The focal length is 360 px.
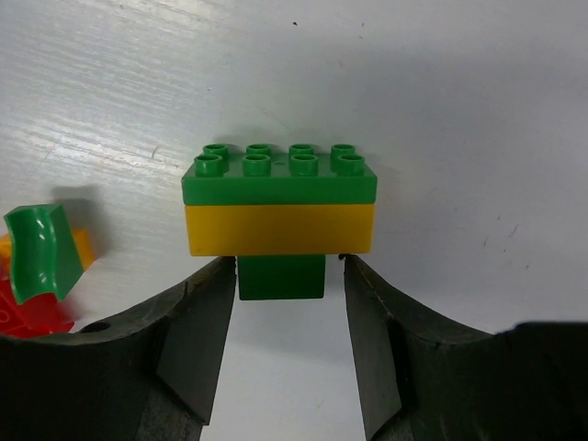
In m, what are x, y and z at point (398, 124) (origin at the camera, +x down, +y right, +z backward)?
(-0.037, 0.038, -0.143)

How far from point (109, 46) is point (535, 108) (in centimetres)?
16.3

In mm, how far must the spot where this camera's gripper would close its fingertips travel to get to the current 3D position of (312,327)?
50

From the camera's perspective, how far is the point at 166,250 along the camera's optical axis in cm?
15.8

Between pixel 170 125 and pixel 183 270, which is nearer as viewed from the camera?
pixel 170 125

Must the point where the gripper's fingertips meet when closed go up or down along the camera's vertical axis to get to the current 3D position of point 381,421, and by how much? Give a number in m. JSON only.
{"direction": "down", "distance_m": 0.025}

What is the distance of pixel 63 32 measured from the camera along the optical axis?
4.81 inches

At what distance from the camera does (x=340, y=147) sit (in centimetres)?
13.9

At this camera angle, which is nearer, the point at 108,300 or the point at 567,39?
the point at 567,39

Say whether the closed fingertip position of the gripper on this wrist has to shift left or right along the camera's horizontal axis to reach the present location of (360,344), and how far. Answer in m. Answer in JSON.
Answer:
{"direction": "right", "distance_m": 0.022}

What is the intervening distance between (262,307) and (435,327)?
0.111m

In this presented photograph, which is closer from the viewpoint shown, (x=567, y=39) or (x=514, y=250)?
(x=567, y=39)

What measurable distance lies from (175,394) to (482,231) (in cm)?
14.5

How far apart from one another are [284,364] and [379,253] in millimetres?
80

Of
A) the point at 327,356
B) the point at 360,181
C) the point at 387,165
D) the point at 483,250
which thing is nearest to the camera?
the point at 360,181

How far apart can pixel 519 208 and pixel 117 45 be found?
0.176 m

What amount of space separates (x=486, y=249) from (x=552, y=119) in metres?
0.062

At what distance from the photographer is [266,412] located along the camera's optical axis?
0.204 m

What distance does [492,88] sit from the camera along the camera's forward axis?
0.140 meters

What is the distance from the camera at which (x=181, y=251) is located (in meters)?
0.159

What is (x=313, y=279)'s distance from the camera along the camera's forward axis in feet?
0.441

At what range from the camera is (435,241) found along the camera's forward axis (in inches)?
6.53

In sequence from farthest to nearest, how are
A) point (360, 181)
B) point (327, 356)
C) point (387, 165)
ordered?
1. point (327, 356)
2. point (387, 165)
3. point (360, 181)

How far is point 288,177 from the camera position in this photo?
11.7cm

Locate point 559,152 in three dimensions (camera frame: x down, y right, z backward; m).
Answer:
(-0.028, 0.110, -0.152)

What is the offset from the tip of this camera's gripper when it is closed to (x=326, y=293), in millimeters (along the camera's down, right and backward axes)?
(17, 17, -24)

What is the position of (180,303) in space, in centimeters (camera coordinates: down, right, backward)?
(2.2, -3.1, -9.3)
